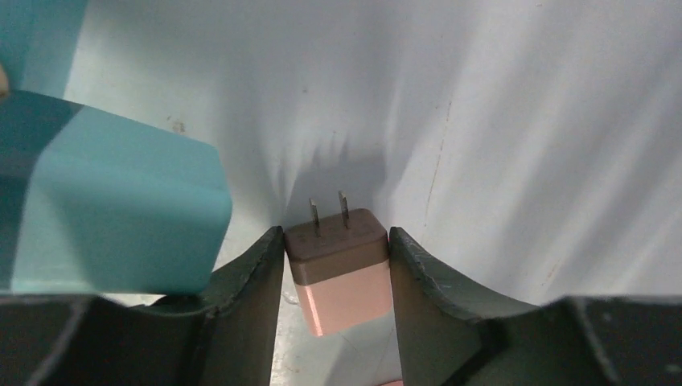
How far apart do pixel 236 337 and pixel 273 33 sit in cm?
9.6

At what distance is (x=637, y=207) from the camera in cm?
23.1

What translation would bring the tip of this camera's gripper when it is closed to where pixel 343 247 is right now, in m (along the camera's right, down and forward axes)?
(0.002, 0.003, -0.015)

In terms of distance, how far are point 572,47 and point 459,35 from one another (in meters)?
0.06

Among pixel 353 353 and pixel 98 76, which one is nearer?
pixel 98 76

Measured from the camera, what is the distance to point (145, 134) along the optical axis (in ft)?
0.24

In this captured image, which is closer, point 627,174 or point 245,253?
point 245,253

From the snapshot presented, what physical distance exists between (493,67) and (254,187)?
0.12 meters

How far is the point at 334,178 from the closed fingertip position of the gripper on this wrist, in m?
0.02

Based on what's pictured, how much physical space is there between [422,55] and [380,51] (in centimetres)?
1.9

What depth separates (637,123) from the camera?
0.642ft

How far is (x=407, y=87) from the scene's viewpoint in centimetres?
14.2

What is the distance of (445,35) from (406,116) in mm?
35

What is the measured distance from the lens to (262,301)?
0.321 ft

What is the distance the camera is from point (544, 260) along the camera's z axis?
0.22 meters

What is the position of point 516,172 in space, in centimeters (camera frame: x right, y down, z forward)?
(9.2, -1.1, 18.2)

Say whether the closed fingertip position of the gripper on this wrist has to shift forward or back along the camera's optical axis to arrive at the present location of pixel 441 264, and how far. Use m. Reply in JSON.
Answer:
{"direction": "back", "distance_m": 0.048}

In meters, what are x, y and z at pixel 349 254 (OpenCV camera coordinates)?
(0.002, 0.024, 0.134)

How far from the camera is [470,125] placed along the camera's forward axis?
16.0 cm

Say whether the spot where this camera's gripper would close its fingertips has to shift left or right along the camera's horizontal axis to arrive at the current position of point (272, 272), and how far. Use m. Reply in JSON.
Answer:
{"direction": "left", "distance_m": 0.021}

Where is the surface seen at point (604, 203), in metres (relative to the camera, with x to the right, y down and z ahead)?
(0.167, 0.006, 0.218)

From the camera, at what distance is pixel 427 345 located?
8.1cm

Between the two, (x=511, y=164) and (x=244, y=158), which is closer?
(x=244, y=158)

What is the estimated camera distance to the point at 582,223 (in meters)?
0.22

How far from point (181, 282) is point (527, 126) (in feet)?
0.55

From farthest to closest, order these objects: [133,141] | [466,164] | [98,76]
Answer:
[466,164], [98,76], [133,141]

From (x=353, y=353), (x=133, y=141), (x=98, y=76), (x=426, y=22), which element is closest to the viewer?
(x=133, y=141)
